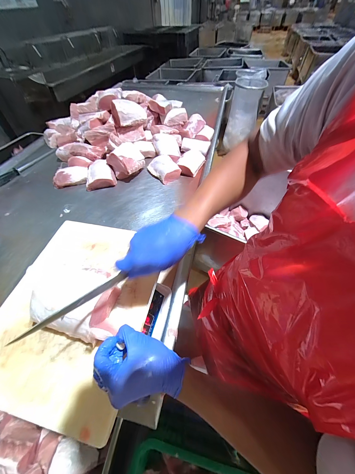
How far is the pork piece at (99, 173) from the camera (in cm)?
91.8
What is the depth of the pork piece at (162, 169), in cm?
93.2
